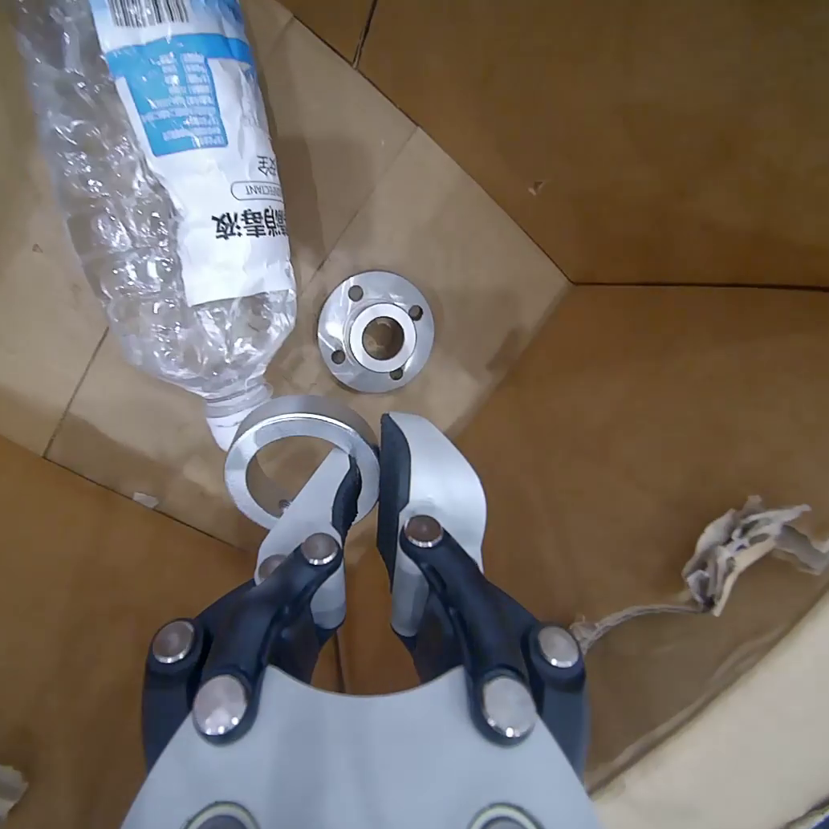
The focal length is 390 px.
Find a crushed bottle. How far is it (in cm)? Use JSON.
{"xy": [151, 201], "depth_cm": 12.2}
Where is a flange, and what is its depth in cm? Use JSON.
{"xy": [375, 329], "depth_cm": 19.7}
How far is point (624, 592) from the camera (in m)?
0.111
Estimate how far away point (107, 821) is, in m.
0.104
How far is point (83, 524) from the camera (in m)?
0.181
